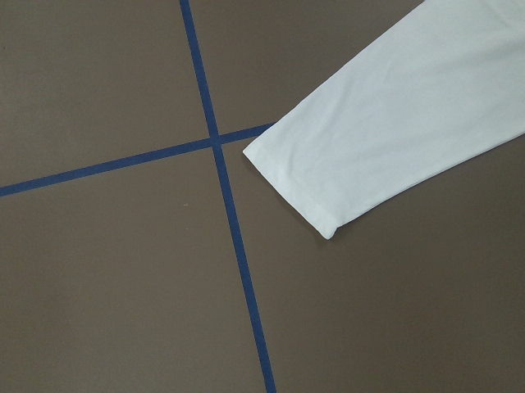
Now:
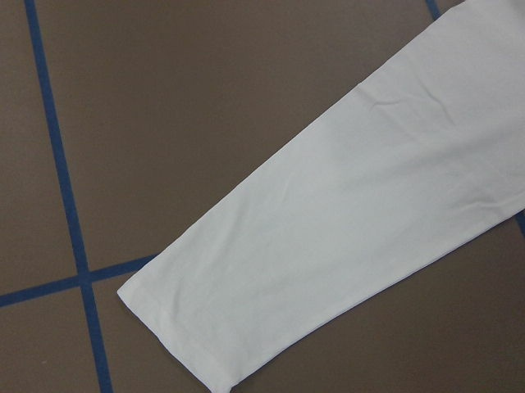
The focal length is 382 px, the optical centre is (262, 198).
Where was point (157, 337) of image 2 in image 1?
[275, 189]
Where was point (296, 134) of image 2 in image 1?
[399, 19]
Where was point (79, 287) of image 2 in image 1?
[211, 147]
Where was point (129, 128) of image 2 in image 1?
[249, 12]
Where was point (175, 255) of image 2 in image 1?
[289, 124]
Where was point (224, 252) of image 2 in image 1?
[331, 122]
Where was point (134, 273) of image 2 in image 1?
[256, 137]
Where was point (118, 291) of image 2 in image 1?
[244, 151]
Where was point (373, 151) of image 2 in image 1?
[469, 36]
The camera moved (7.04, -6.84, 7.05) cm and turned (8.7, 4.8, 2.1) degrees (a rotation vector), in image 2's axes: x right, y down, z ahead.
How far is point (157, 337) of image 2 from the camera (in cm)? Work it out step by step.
Match in image 1: (275, 189)
Lens distortion: small
With the camera's turn undone = (275, 189) rotated by (-8.7, -4.8, -2.1) degrees = (244, 247)
Parallax in y = 247 - 337 = -90 px
Pixels from centre = 247 - 198 = 49 px
Depth = (focal length · move down - pixels from centre · move ahead) / parallax = (382 · (-6.84) - 49 · 7.05) / (-90) = (-2612.88 - 345.45) / (-90) = -2958.33 / (-90) = 32.9 cm
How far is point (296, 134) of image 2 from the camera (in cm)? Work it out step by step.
Match in image 1: (399, 19)
Lens distortion: small
With the camera's turn undone = (399, 19) rotated by (-8.7, -4.8, -2.1) degrees = (352, 85)
Parallax in x = 352 - 296 = 56 px
Pixels from centre = 352 - 262 = 90 px
Depth = (focal length · move right - pixels from centre · move ahead) / parallax = (382 · 7.04 - 90 · 7.05) / 56 = (2689.28 - 634.5) / 56 = 2054.78 / 56 = 36.7 cm
